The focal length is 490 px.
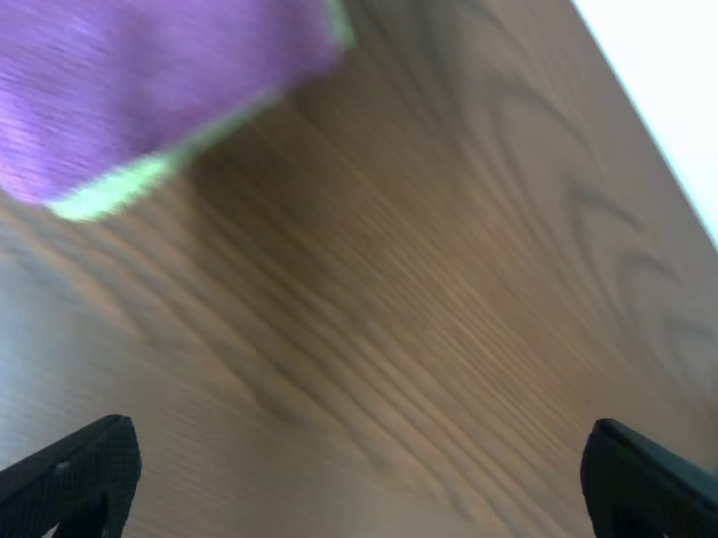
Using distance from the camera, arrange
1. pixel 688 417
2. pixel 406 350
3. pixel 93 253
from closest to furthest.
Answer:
pixel 93 253
pixel 406 350
pixel 688 417

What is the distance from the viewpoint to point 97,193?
19.9 cm

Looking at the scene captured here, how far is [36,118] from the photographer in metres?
0.144

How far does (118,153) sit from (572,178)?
32.4 cm

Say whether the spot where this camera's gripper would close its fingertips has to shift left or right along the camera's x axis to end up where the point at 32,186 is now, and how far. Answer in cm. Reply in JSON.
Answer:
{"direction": "left", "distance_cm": 9.8}

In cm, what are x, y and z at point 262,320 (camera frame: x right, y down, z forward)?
(-5.2, 2.8, 26.1)

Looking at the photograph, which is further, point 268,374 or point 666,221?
point 666,221

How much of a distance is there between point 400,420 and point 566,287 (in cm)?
17.5

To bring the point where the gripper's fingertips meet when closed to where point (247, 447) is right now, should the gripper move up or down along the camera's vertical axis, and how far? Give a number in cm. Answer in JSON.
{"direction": "down", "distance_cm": 6.5}

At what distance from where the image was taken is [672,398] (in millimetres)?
490

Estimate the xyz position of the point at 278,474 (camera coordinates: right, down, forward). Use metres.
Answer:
(-0.046, 0.118, 0.278)

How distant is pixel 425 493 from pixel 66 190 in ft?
0.965

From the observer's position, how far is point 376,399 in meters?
0.305

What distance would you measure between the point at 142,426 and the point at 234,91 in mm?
165

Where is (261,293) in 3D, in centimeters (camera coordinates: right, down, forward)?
(-5.2, 1.3, 25.9)

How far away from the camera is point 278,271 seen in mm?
262

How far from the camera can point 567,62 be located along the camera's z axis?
1.168 feet

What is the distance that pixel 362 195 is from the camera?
0.283 metres

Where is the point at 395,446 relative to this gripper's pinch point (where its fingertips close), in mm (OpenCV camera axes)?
(26, 83, 223)

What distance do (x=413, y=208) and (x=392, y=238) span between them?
0.93 inches

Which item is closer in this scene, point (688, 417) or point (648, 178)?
point (648, 178)

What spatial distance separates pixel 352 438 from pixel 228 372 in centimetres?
9.3

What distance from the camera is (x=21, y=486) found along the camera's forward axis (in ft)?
0.215

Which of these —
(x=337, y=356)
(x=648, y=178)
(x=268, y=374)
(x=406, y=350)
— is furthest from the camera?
(x=648, y=178)

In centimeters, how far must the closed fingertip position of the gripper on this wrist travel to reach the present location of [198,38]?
15.4

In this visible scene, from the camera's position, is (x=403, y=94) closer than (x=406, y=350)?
Yes

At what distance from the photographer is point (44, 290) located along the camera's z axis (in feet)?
0.685
